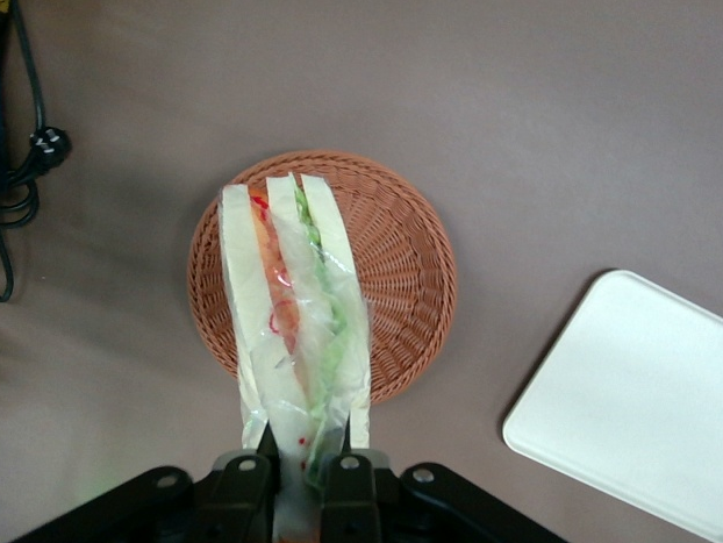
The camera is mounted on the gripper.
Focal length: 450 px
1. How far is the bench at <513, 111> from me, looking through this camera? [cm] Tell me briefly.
Roughly 49.0 centimetres.
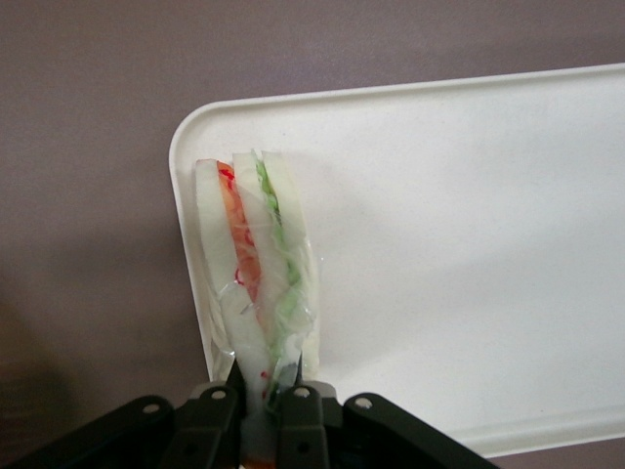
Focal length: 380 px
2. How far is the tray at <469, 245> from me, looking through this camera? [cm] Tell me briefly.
Roughly 25.5 centimetres.
